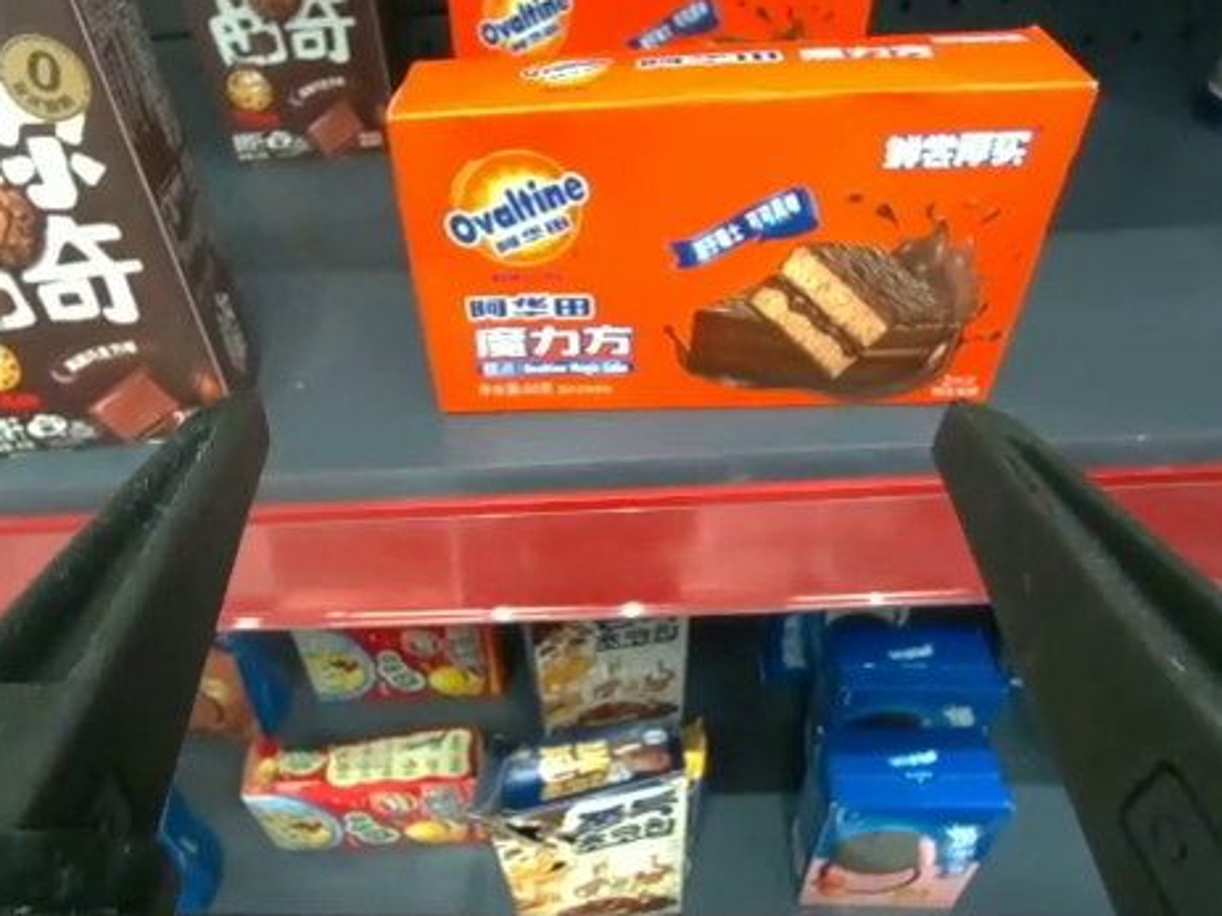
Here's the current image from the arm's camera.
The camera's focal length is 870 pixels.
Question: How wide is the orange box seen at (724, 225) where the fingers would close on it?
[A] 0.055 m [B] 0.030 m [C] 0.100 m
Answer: [C]

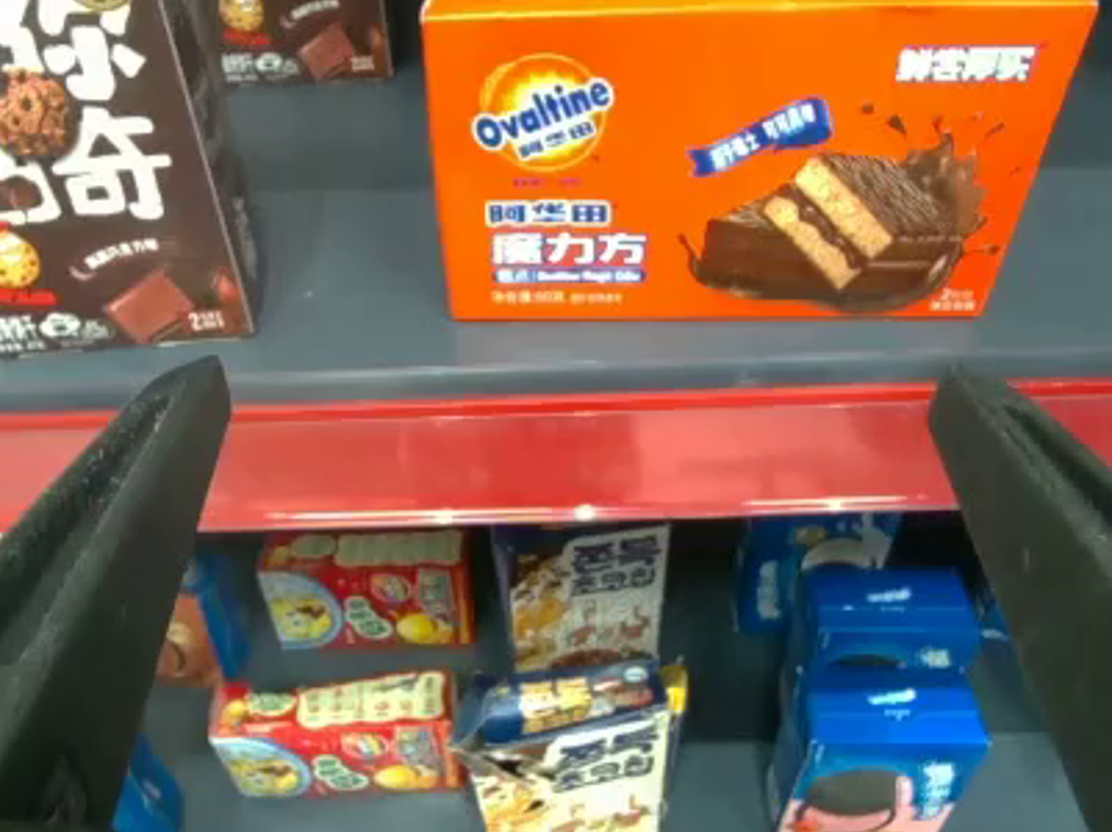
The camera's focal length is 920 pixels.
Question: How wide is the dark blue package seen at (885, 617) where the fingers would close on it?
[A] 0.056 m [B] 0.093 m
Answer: [A]

